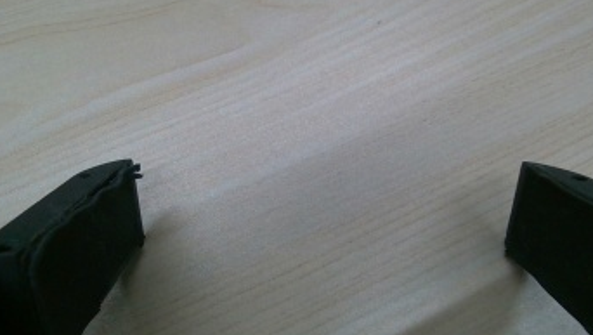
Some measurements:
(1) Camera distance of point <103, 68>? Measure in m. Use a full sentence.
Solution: The camera is separated from point <103, 68> by 0.122 metres.
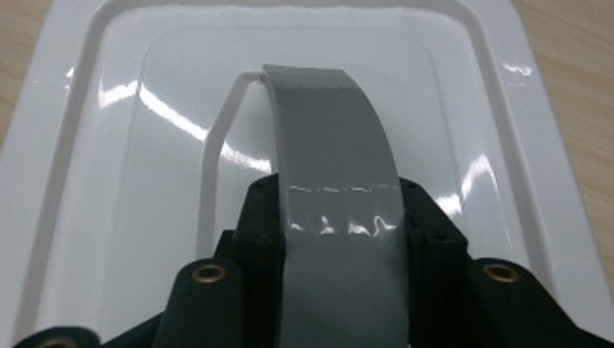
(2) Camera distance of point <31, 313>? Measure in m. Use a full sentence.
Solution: The camera is separated from point <31, 313> by 0.118 metres.
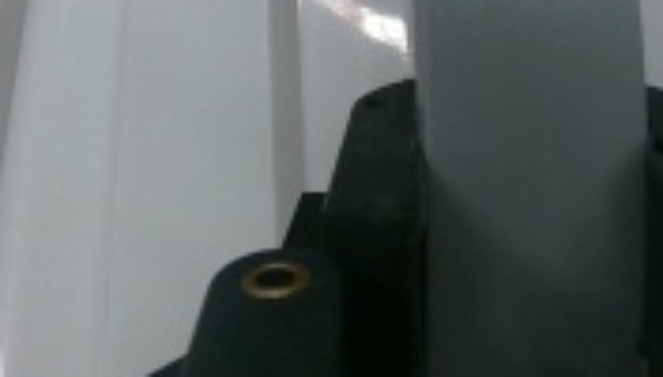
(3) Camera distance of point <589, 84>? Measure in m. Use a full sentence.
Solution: The camera is separated from point <589, 84> by 0.087 metres.
